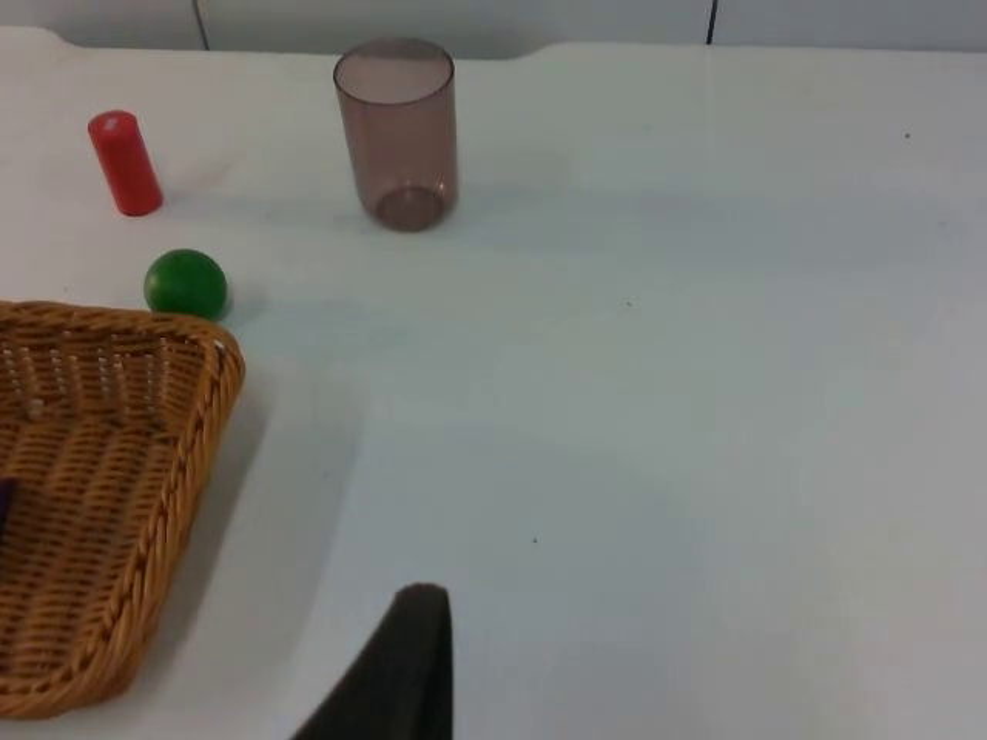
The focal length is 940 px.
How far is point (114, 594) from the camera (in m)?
0.366
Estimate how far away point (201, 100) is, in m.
0.713
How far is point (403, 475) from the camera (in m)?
0.474
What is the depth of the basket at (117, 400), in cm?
43.9
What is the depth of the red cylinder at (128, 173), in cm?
57.3
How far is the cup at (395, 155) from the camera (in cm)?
55.1
